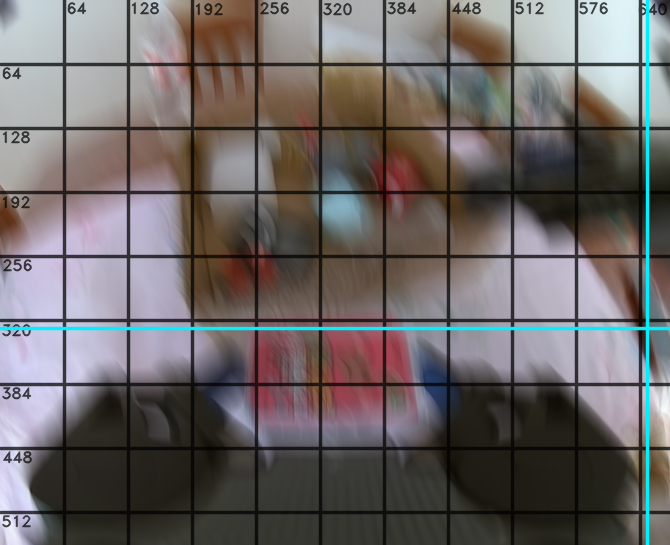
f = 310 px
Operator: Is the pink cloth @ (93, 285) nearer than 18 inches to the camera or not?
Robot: Yes
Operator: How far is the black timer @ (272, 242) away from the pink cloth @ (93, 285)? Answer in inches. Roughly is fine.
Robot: Approx. 8 inches
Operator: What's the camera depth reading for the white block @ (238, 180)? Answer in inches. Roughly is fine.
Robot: Approx. 10 inches
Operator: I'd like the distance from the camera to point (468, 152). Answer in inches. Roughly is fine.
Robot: Approx. 17 inches
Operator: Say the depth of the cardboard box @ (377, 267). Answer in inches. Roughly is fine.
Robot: Approx. 8 inches
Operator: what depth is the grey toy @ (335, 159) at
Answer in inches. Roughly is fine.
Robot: Approx. 11 inches
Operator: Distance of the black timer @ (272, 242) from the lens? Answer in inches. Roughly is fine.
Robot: Approx. 10 inches
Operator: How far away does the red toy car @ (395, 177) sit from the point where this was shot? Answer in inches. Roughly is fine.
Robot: Approx. 11 inches
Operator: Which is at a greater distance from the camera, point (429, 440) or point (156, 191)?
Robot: Point (156, 191)
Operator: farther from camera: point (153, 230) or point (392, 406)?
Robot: Point (153, 230)
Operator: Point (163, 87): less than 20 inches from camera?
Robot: Yes
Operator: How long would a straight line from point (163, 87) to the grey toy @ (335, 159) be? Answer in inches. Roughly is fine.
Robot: Approx. 12 inches
